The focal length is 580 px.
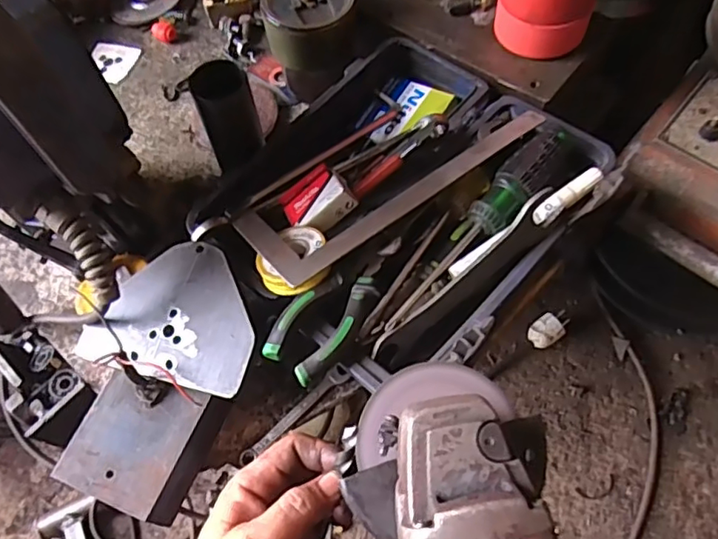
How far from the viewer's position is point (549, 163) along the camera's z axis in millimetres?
431

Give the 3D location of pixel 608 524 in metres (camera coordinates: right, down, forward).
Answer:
(0.293, 0.299, 0.675)

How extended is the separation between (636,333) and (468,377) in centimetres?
55.3

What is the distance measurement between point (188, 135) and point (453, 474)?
46.1cm

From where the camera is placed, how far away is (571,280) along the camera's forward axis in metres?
0.801

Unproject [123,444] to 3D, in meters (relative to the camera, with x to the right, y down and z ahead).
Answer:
(-0.168, 0.125, 0.410)

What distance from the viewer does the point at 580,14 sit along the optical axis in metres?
0.489

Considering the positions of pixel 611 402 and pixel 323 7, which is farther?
pixel 611 402

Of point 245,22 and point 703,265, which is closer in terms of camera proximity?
point 703,265

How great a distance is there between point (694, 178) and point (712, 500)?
0.401m

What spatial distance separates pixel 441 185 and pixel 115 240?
0.901 feet

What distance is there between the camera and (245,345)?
0.401 meters

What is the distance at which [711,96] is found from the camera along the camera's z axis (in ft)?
1.819

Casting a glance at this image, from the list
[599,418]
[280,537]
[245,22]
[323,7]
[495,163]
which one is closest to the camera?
[280,537]

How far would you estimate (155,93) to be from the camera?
0.625 m

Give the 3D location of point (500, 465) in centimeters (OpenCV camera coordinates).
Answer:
(6.3, 8.8, 25.8)

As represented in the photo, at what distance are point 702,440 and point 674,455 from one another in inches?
1.70

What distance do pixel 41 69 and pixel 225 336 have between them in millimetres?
204

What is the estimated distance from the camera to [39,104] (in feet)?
0.924

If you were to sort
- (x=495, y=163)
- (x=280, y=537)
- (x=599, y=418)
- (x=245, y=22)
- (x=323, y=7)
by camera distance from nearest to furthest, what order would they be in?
(x=280, y=537)
(x=495, y=163)
(x=323, y=7)
(x=245, y=22)
(x=599, y=418)

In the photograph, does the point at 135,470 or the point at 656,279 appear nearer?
the point at 135,470

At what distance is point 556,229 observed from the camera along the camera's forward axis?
427 mm

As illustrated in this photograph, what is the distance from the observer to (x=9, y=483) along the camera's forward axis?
2.456 feet
